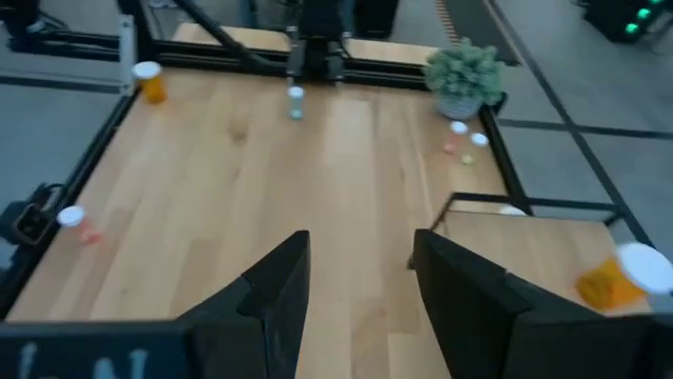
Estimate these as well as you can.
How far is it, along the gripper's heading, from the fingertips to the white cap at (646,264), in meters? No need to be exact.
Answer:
0.16 m ahead.
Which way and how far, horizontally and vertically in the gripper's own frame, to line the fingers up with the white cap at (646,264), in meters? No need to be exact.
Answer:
In the gripper frame, pointing the fingers straight at the white cap at (646,264) calls for a shift of 0.26 m right and 0.11 m down.
